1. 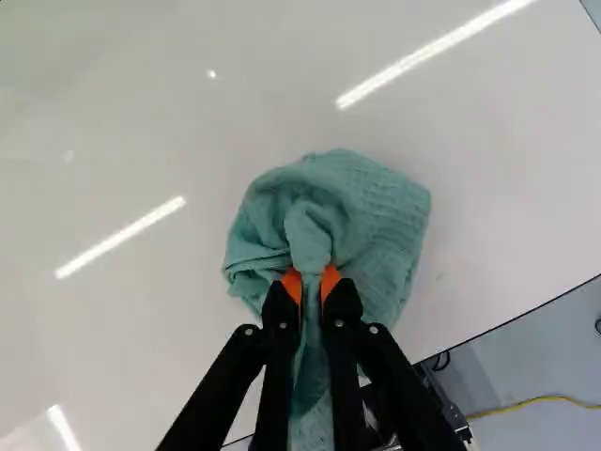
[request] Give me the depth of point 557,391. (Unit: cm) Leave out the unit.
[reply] 88.5
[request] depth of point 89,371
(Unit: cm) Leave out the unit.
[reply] 24.7
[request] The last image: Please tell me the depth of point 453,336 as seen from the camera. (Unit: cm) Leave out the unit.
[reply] 19.7
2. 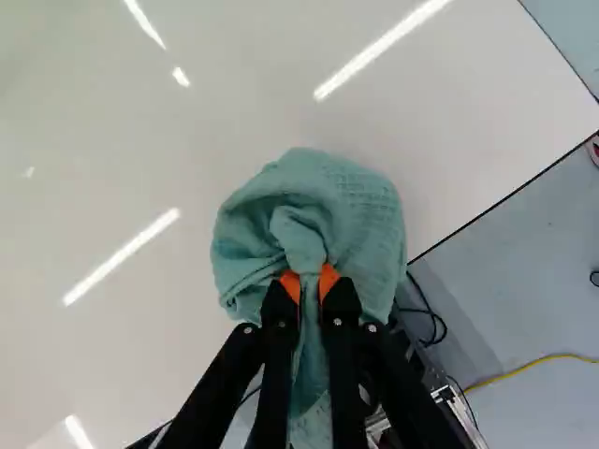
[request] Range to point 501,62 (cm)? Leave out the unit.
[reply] 17.6
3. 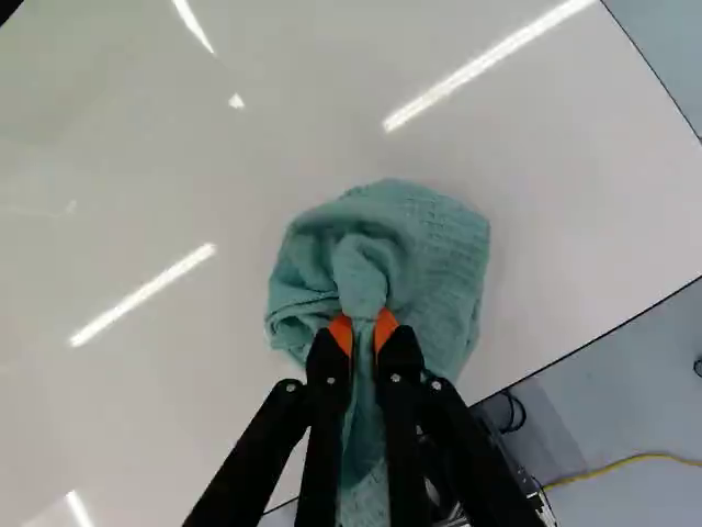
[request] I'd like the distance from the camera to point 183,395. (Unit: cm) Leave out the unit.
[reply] 24.5
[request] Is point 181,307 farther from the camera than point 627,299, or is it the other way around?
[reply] point 181,307
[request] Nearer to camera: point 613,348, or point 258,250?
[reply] point 258,250
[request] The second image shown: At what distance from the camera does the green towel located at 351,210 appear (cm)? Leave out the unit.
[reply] 14.9
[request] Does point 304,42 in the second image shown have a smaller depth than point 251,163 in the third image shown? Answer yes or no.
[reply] Yes
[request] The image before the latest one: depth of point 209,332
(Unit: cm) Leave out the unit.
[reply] 22.5
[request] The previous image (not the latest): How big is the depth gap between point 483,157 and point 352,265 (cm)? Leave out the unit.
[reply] 3.3
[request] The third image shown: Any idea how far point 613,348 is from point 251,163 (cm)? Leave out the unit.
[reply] 122.2
